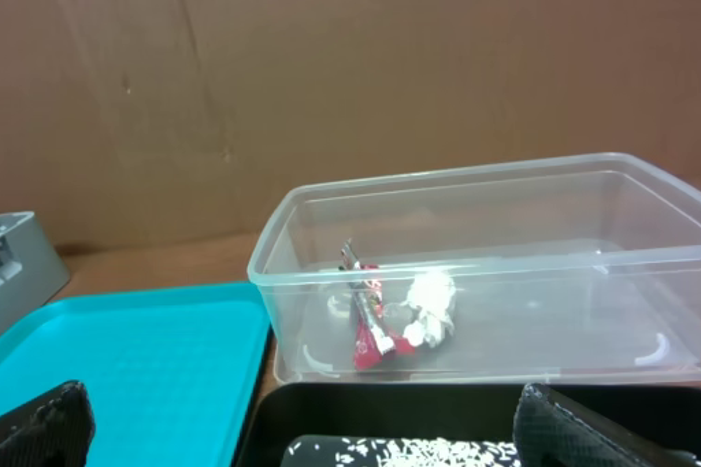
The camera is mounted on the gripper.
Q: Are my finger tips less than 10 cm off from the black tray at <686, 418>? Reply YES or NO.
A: NO
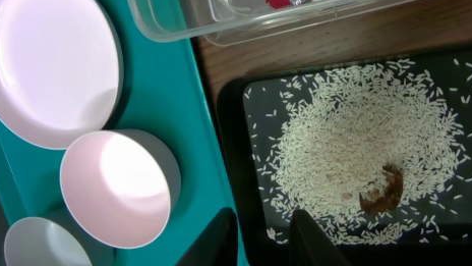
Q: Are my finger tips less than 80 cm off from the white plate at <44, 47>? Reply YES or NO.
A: YES
